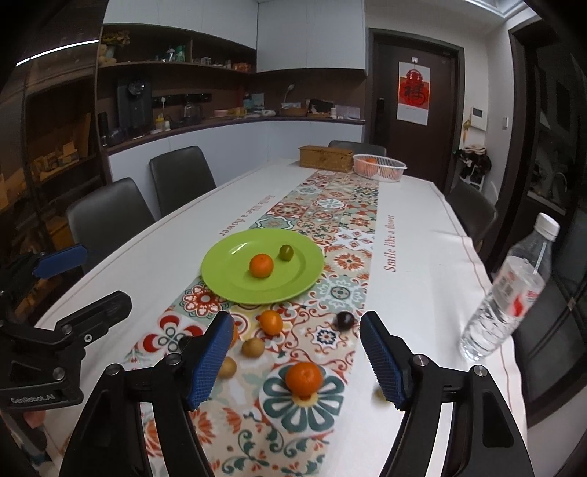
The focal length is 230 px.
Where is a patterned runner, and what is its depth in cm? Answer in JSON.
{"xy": [251, 428], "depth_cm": 18.4}
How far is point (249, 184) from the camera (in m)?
0.83
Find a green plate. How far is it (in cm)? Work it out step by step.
Location: (227, 275)
Edges: (201, 268), (323, 264)
Size in the image = sqrt((323 - 201)**2 + (268 - 264)**2) = 122 px
Actual size ~ 21.7 cm
Depth = focal length * actual size / size in the image = 230 * 21.7 / 122 = 40.9 cm
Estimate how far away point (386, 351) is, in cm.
8.4
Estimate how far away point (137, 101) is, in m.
0.94
